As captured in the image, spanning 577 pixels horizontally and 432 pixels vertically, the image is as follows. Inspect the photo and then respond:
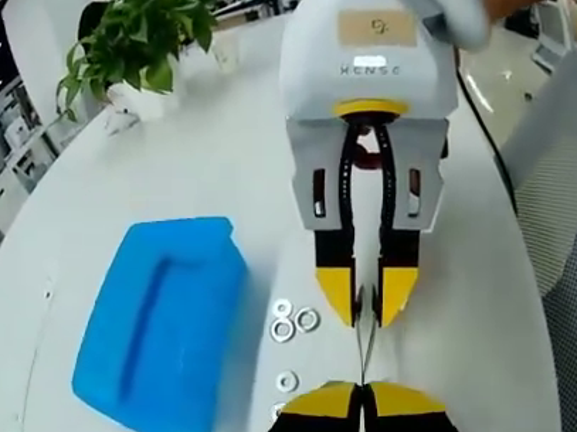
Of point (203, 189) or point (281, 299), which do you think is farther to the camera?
point (203, 189)

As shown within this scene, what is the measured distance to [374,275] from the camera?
0.22 m

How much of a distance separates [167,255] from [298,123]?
20.1 cm

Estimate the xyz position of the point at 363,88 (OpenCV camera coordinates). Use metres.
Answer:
(0.021, -0.040, 0.086)

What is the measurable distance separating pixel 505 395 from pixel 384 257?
0.13 metres

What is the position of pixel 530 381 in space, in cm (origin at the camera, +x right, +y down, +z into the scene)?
(15.3, 10.8, 12.5)

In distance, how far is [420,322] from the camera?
0.18 metres

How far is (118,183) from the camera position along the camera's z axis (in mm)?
463

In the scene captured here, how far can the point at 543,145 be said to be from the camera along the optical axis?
215mm

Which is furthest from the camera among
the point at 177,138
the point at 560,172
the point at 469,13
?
the point at 177,138

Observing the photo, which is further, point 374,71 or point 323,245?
point 323,245

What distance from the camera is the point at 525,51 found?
2395 millimetres

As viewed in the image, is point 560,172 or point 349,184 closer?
point 349,184

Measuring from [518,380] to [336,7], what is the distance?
0.746 ft

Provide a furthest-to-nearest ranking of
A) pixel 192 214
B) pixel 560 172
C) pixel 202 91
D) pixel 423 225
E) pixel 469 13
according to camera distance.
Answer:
pixel 202 91, pixel 192 214, pixel 560 172, pixel 423 225, pixel 469 13

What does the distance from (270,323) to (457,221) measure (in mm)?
180

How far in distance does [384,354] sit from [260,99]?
467 mm

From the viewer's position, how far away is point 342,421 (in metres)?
0.07

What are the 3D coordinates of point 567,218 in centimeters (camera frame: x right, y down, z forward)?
(25.5, -0.6, 18.9)

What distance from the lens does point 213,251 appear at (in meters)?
0.26

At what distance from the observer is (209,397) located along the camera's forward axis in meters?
0.18

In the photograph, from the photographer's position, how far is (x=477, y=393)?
13.7cm

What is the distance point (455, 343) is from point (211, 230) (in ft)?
0.66
